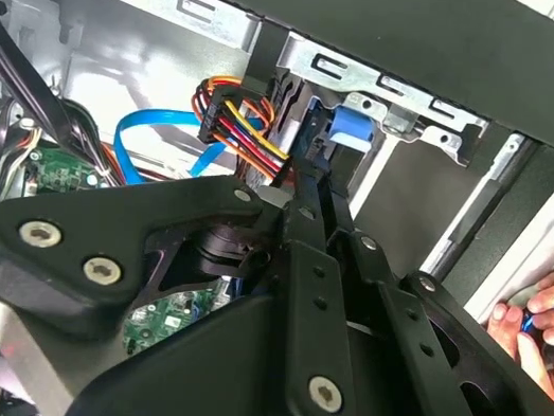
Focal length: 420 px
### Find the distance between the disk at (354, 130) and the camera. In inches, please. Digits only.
6

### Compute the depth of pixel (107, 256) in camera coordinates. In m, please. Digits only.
0.07

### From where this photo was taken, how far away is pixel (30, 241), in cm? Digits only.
7

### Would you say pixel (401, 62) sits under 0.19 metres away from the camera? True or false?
True.

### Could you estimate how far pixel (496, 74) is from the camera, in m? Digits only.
0.14

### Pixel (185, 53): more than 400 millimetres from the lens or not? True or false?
False.

